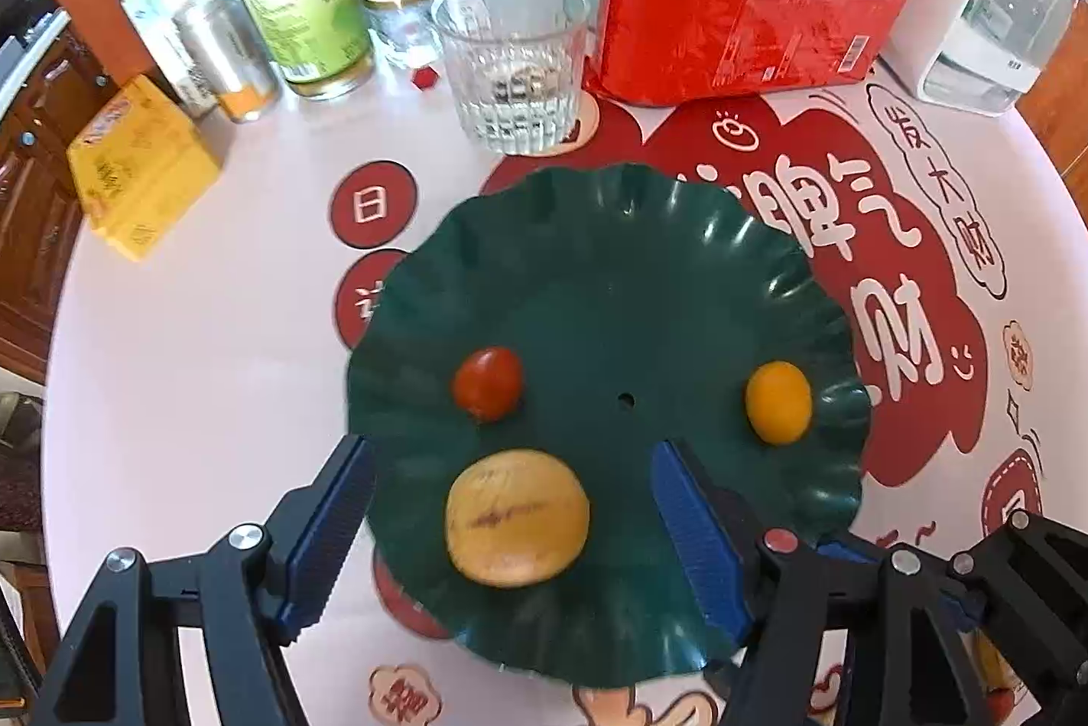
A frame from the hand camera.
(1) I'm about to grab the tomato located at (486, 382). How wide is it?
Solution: roughly 3.0 cm
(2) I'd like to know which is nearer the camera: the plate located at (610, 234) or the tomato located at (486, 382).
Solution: Looks like the tomato.
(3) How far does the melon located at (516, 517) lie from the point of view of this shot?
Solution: It's about 14.4 cm away.
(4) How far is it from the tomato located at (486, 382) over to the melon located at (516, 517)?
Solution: Approximately 6.2 cm.
